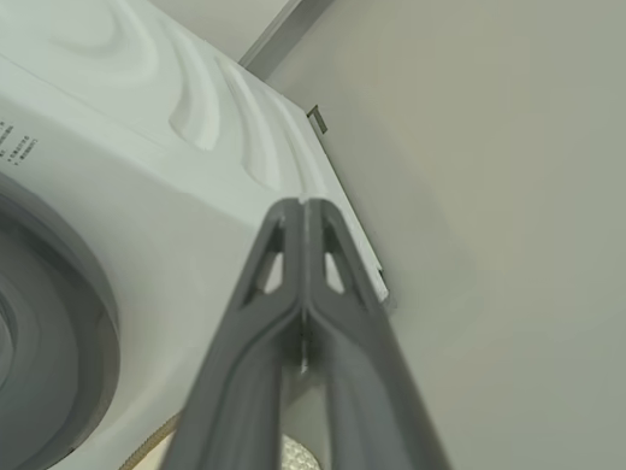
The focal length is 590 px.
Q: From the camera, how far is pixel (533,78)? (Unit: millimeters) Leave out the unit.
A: 695
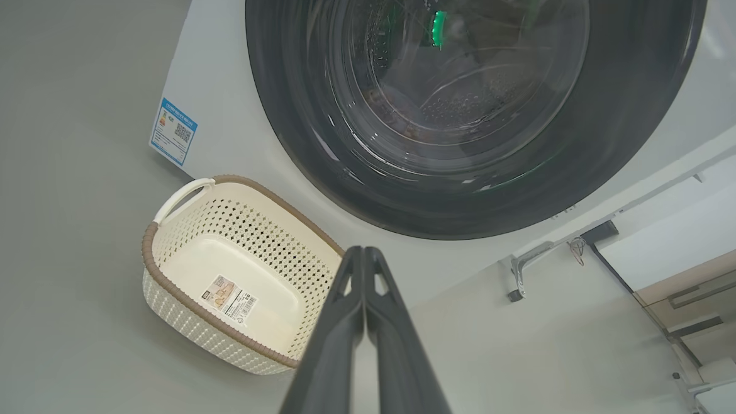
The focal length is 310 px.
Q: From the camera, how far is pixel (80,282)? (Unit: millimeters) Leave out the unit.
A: 392
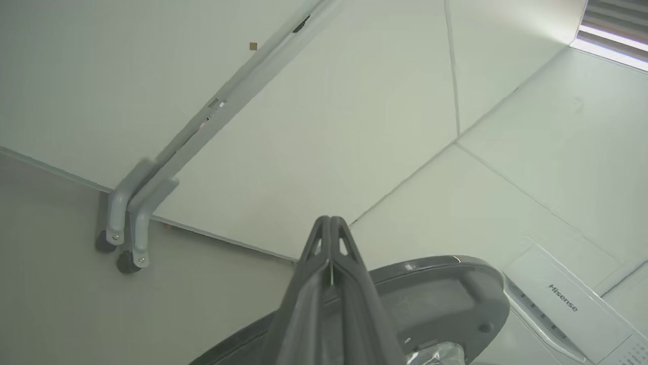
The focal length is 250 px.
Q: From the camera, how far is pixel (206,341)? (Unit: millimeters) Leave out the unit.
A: 738
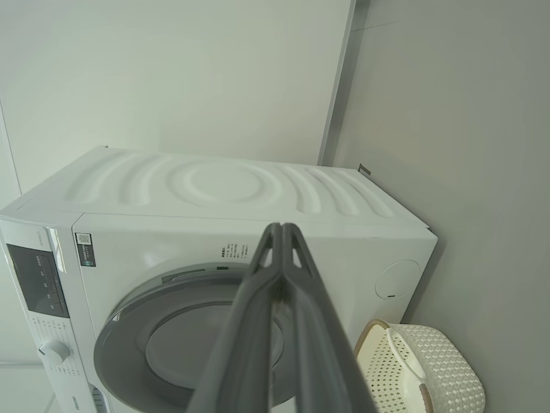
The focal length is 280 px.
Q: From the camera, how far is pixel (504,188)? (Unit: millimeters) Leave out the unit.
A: 464
